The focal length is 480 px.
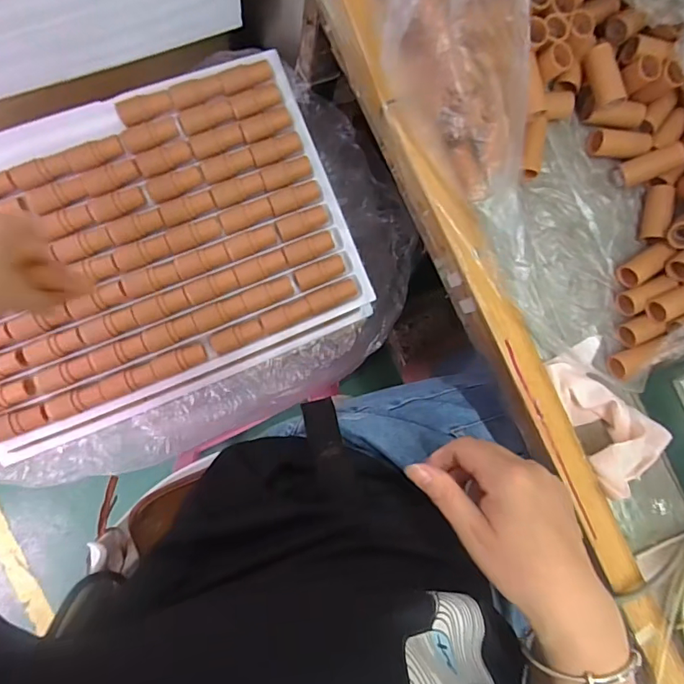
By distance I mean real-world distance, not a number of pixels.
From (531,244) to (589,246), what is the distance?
0.183 ft

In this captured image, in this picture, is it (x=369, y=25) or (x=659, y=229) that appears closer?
(x=369, y=25)

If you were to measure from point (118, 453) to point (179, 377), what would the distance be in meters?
0.123

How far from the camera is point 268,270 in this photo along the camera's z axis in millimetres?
535

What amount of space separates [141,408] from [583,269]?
0.482m

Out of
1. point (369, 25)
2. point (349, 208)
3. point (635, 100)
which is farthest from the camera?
point (349, 208)

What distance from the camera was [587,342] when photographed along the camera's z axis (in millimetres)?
408

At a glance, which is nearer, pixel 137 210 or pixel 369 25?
pixel 369 25

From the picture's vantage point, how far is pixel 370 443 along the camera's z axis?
1.398ft

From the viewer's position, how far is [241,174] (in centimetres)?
53.4

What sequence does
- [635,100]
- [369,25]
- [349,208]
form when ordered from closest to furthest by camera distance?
1. [369,25]
2. [635,100]
3. [349,208]

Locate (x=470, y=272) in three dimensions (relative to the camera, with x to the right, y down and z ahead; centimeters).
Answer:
(9.8, -5.3, 36.8)

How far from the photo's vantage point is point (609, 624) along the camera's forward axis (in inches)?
11.00

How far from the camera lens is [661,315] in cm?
38.6

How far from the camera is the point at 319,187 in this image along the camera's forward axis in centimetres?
55.5

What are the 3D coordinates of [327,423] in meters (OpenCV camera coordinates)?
(-0.013, 0.074, 0.438)

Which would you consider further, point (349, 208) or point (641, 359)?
point (349, 208)

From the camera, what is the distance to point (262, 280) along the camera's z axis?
1.759 feet

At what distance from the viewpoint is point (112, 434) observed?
56.0cm

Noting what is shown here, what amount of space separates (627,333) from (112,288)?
0.494 metres

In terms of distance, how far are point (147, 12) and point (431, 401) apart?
1.686 ft

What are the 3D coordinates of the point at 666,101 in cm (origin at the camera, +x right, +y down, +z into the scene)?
(27.2, -20.2, 40.5)

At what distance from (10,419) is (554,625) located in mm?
525
